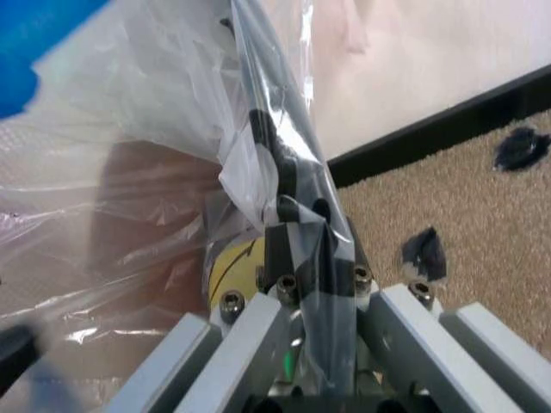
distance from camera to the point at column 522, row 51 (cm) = 33
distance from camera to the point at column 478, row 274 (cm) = 31
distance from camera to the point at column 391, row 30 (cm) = 34
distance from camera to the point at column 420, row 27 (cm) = 33
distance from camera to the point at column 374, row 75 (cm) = 37
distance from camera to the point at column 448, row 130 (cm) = 39
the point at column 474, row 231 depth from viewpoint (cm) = 33
